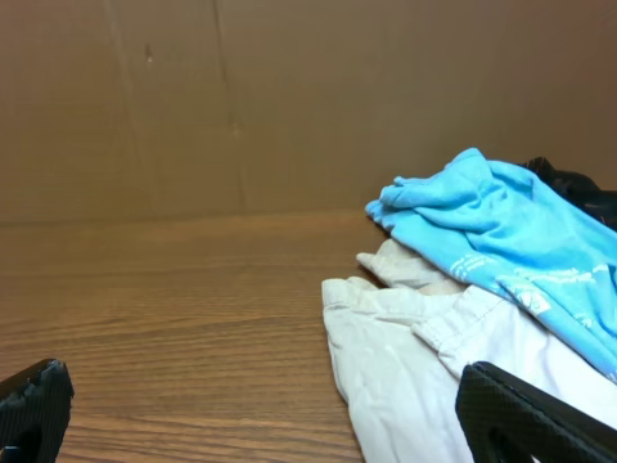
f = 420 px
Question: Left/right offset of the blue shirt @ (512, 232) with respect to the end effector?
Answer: Right 22.7 cm

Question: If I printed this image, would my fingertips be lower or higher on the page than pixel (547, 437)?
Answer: Higher

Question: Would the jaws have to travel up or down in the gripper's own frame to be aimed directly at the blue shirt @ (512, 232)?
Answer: Down

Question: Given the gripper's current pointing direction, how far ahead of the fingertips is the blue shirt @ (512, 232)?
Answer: Roughly 27.6 cm

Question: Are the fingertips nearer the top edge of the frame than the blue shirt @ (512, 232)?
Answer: No

